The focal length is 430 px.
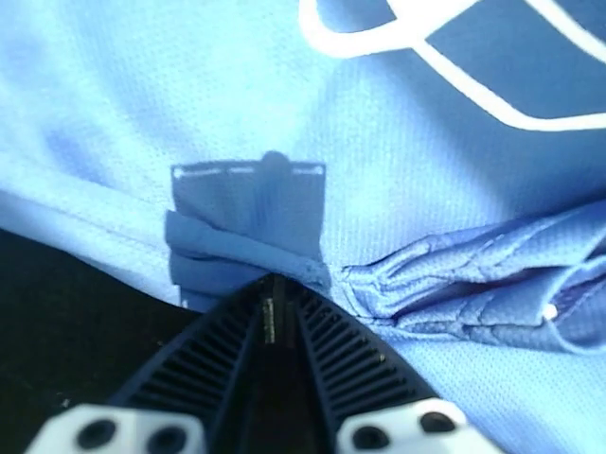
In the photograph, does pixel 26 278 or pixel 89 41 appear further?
pixel 26 278

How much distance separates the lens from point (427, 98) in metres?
0.107

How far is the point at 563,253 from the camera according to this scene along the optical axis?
102 millimetres

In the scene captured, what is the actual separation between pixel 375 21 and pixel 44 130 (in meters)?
0.090

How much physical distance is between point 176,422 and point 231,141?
0.224 feet

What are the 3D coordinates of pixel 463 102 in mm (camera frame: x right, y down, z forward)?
(40, -29, 106)

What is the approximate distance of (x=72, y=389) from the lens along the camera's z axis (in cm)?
15.3

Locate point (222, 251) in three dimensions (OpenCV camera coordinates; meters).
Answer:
(-0.022, 0.009, 0.124)

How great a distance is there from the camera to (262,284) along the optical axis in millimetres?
124

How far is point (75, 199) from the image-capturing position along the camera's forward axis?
0.121m

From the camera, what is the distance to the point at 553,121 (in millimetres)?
105

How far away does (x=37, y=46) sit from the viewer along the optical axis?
103 mm

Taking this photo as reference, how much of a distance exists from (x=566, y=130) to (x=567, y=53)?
0.019 meters

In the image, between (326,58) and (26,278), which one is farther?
(26,278)

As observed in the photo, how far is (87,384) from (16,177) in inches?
3.00

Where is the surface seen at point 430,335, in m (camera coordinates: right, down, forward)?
(0.039, 0.034, 0.127)

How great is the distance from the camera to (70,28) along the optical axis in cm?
10.1

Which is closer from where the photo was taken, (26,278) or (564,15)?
(564,15)

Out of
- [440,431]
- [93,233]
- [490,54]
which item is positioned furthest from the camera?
[93,233]

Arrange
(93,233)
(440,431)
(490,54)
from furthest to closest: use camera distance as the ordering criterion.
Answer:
(93,233) → (490,54) → (440,431)

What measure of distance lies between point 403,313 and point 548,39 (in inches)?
3.08

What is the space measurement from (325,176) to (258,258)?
0.031 m

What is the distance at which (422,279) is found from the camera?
0.398 feet
